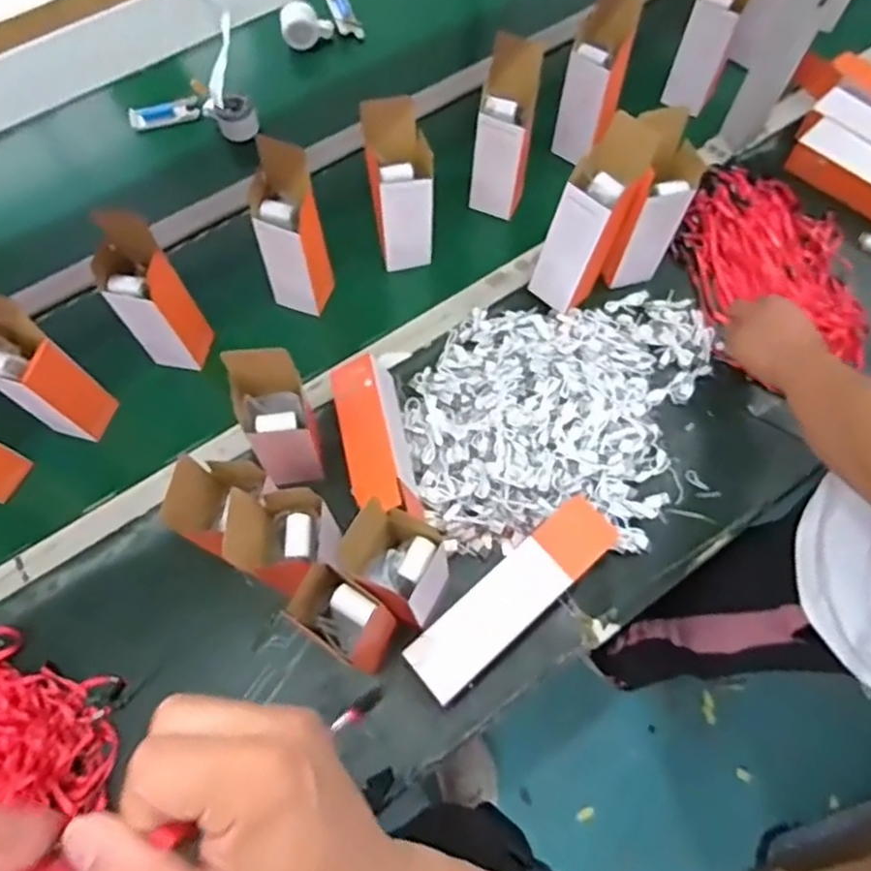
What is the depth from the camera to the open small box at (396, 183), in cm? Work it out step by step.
Opposite edges: (389, 97), (417, 268)
True size across the view ≈ 21.8 cm
Size in pixels = √((417 - 389)² + (268 - 97)²) = 173 px
Focal length ≈ 680 px
Depth = focal length · true size / size in pixels = 680 · 21.8 / 173 = 85.7 cm
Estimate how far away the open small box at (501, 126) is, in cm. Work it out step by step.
Opposite edges: (518, 35), (490, 215)
True size across the view ≈ 24.1 cm
Size in pixels = √((518 - 490)² + (215 - 35)²) = 182 px
Depth = focal length · true size / size in pixels = 680 · 24.1 / 182 = 90.0 cm
